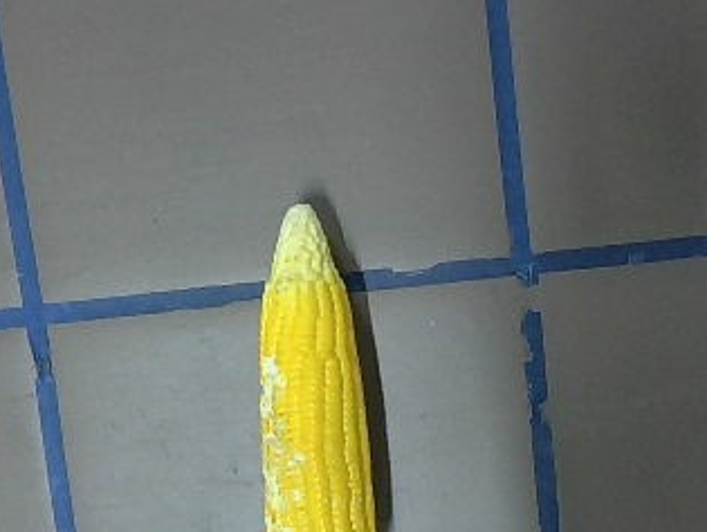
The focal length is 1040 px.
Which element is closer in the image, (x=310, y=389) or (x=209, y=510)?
(x=310, y=389)

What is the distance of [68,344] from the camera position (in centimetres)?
51.2

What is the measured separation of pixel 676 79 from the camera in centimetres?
47.7

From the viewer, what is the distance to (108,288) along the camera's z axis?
0.508 m

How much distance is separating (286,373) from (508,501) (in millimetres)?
130

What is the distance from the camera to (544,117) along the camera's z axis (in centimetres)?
48.4

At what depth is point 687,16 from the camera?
47.4 centimetres

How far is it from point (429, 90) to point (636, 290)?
5.31 inches

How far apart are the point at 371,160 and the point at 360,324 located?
0.256 ft

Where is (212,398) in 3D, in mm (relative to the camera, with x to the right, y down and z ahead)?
(-69, 65, 509)

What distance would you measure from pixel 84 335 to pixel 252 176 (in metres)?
0.113

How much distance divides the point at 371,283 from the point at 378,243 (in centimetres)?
2.0

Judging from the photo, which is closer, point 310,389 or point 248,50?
point 310,389

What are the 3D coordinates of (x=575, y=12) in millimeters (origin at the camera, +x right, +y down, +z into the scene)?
(102, -116, 479)

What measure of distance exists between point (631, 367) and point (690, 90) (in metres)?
0.131

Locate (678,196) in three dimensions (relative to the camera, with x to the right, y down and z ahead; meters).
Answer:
(0.152, -0.032, 0.480)

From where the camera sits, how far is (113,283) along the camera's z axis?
1.667ft

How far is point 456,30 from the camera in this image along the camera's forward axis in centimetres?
48.4

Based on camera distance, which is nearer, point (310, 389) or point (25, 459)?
point (310, 389)

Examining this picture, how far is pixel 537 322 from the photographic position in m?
0.491

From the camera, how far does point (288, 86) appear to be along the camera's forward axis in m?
0.494
